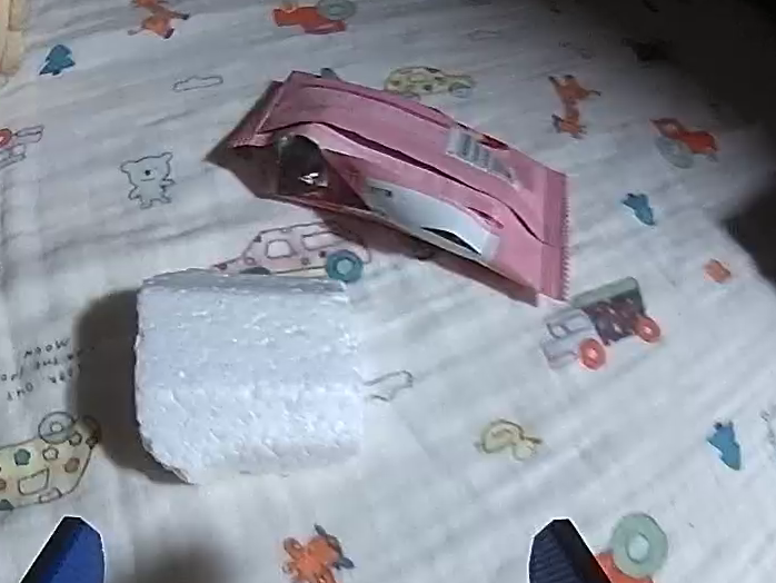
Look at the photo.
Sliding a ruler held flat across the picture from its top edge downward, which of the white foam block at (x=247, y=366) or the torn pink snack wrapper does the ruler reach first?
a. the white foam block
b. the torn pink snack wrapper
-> b
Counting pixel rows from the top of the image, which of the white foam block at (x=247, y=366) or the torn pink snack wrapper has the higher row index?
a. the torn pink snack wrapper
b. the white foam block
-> b
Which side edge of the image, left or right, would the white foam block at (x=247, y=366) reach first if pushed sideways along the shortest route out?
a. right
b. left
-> b
